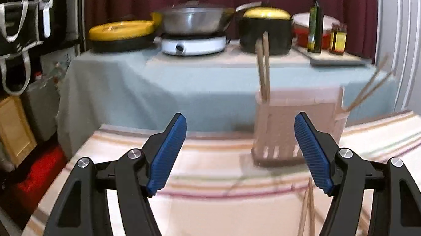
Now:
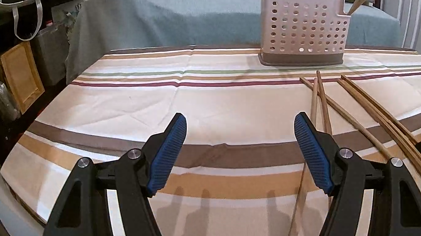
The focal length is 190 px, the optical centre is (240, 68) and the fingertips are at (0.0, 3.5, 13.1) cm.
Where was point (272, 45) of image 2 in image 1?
[266, 152]
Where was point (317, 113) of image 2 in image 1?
[305, 231]
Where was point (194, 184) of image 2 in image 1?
out of view
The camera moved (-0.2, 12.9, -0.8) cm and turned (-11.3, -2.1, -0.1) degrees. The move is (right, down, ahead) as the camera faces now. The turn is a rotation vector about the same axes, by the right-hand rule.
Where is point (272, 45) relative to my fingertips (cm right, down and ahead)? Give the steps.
Same point in image 1: (266, 152)
Lens distortion: too large to triangulate
Depth ≈ 34.7 cm
Right of the camera = (x - centre x) * depth / focal length = (272 - 240) * 34.7 / 190 = 5.8 cm
Down from the camera = (y - centre y) * depth / focal length = (45 - 68) * 34.7 / 190 = -4.2 cm
From the fingertips = (right, down, depth) - fingertips = (5.8, -4.2, 34.7) - (0.0, 3.5, 13.1) = (5.8, -7.7, 21.6) cm
Is that point where the fingertips would close? no
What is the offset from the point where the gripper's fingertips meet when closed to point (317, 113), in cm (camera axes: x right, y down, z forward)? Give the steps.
Same point in image 1: (305, 231)
Lens distortion: too large to triangulate
Depth ≈ 23.0 cm
Right of the camera ≈ 10.1 cm
Down from the camera ≈ 5.9 cm
From the fingertips = (right, down, depth) - fingertips = (10.1, 5.9, 23.0) - (0.0, 3.5, 13.1) = (10.1, 2.4, 9.9) cm
Is that point where the fingertips would close? no
